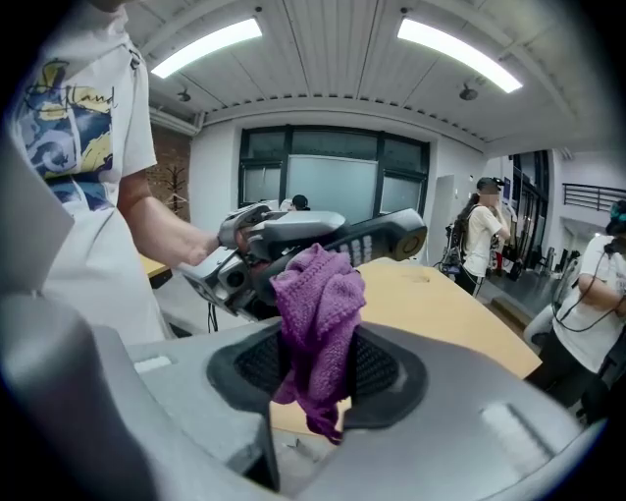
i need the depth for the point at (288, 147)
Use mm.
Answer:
approx. 2224mm
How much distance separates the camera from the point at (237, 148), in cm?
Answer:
approx. 215.9cm
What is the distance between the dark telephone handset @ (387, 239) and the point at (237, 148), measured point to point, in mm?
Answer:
approx. 3035mm
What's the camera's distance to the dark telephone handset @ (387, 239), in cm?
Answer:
approx. 13.2cm
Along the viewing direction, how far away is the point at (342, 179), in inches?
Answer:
approx. 89.6in
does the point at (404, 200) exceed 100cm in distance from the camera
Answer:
yes
